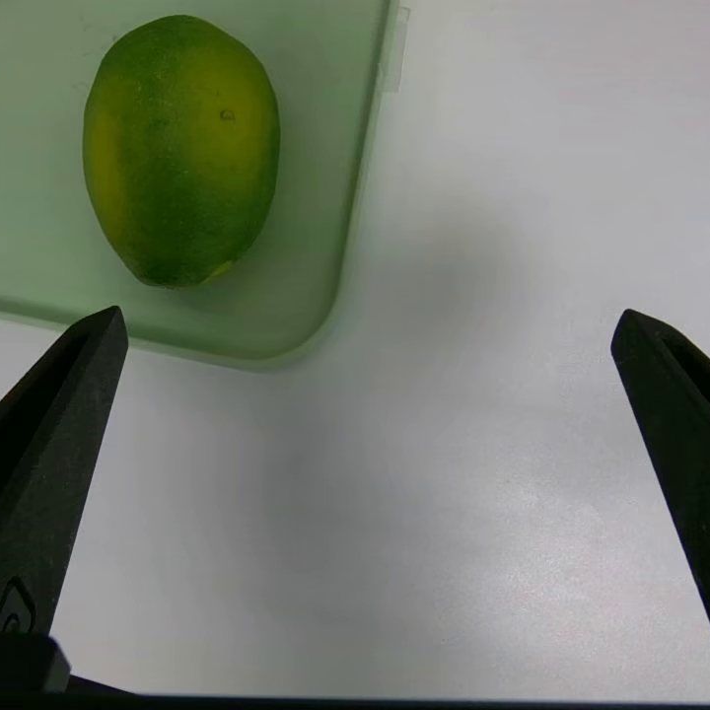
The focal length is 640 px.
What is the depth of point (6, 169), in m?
0.258
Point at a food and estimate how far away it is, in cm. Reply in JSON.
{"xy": [181, 116], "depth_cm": 18.1}
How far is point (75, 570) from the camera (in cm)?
26.4
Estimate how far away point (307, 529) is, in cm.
24.7
